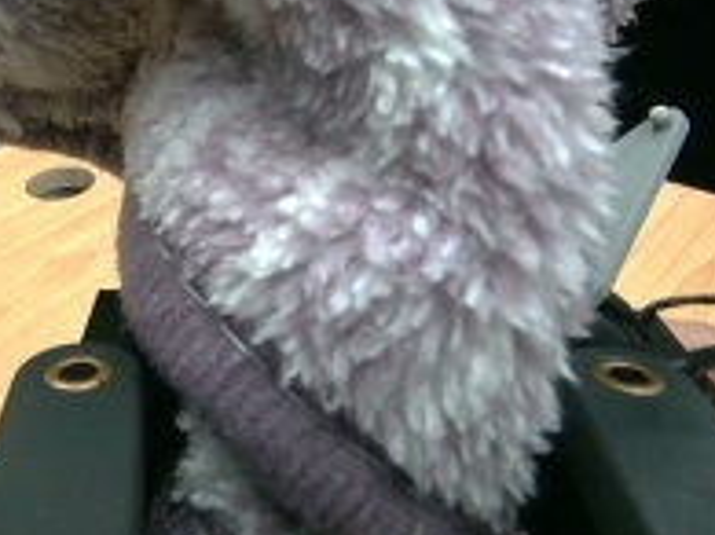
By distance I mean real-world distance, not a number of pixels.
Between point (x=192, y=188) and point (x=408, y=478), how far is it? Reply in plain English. Roughly 0.031 m.
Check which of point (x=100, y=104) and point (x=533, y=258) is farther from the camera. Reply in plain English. Point (x=100, y=104) lies farther out.
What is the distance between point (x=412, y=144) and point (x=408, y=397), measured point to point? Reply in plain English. Close to 0.020 m.
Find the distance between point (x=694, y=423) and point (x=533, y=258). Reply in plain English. About 0.021 m.
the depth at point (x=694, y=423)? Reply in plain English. 0.073 m.
